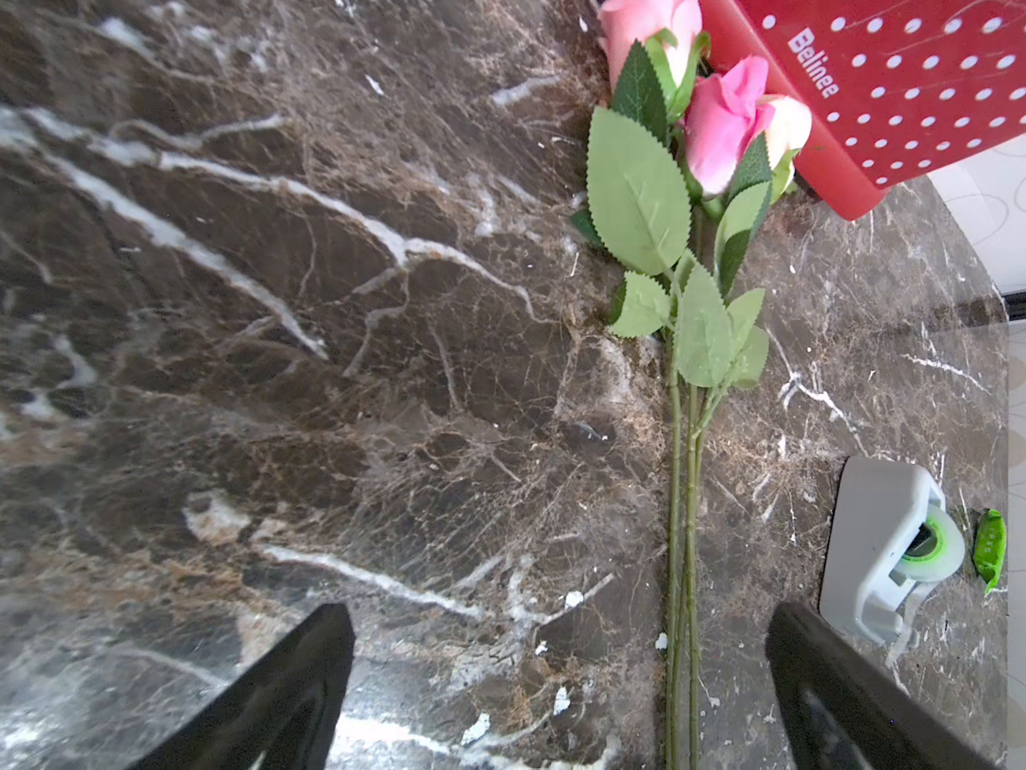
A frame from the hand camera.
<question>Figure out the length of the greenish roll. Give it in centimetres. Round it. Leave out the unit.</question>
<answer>4</answer>
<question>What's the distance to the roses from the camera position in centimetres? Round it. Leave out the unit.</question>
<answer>21</answer>
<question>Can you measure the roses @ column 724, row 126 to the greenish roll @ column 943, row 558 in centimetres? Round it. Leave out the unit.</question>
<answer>30</answer>
